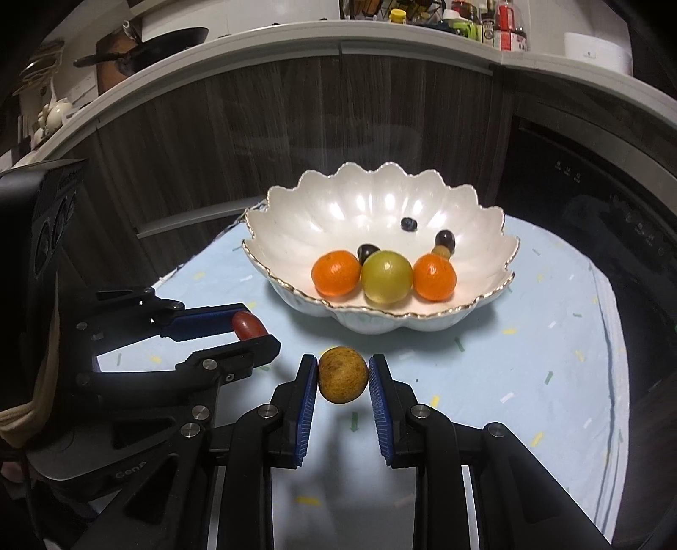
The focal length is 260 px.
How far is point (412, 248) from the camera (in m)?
0.303
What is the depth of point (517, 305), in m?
0.236
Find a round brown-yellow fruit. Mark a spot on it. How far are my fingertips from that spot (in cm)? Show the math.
Where the fingertips would meet: pixel (343, 363), depth: about 12.9 cm
Round brown-yellow fruit: pixel (343, 375), depth: about 11.2 cm
Ahead = object depth - fingertip depth = 11.2 - 12.9 = -1.7 cm
Right of the fingertips: about 0.0 cm
Down from the fingertips: about 0.1 cm
Distance = sqrt(ahead^2 + right^2 + down^2) = sqrt((-1.7)^2 + 0.0^2 + 0.1^2) = 1.7 cm
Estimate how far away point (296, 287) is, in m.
0.250
